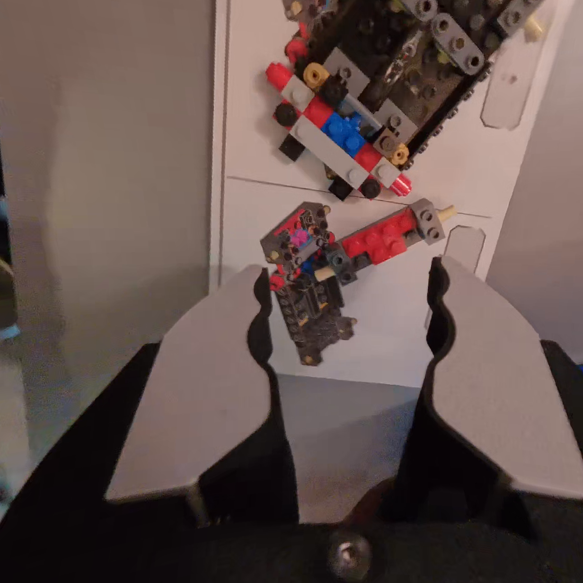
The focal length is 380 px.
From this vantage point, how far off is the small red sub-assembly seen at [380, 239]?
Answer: around 15.9 centimeters
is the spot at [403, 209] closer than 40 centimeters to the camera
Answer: yes
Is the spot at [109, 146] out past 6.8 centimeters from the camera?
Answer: yes
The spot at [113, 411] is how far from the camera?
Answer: around 8.1 centimeters
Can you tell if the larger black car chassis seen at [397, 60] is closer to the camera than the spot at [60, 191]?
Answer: yes
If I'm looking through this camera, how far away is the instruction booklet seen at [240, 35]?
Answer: around 14.2 centimeters
